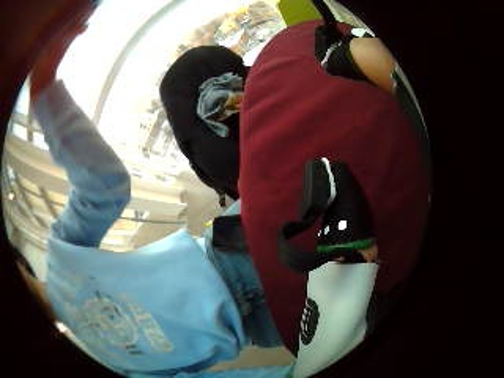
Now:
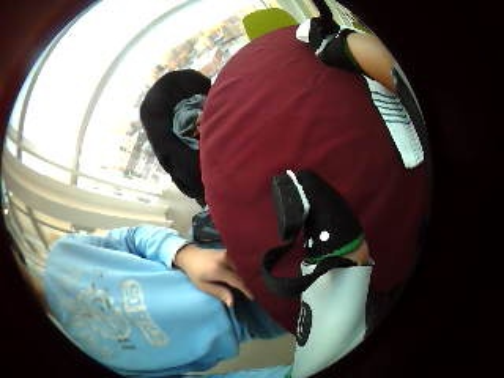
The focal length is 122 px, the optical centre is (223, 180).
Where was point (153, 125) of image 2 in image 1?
[174, 106]
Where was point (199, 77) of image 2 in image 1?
[228, 54]
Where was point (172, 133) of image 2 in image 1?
[196, 115]
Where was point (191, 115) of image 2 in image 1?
[219, 97]
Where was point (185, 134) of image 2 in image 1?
[210, 118]
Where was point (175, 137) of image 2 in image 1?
[199, 121]
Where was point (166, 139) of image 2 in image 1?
[188, 123]
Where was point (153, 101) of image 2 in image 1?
[175, 79]
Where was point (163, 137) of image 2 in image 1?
[186, 120]
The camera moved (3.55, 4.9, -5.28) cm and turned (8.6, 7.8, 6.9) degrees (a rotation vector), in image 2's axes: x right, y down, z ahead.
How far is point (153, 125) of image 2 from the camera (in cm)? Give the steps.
Match in image 1: (174, 106)
Lens distortion: too large to triangulate
Estimated depth ≈ 47.6 cm
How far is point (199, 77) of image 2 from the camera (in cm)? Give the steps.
Match in image 1: (228, 54)
Lens distortion: too large to triangulate
Estimated depth ≈ 52.4 cm
